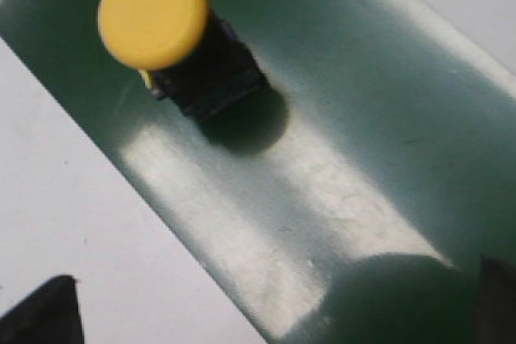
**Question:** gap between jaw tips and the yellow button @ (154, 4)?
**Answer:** I estimate 11.2 centimetres.

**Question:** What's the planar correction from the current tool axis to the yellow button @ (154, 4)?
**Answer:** Shift 4.0 centimetres left and 4.6 centimetres up.

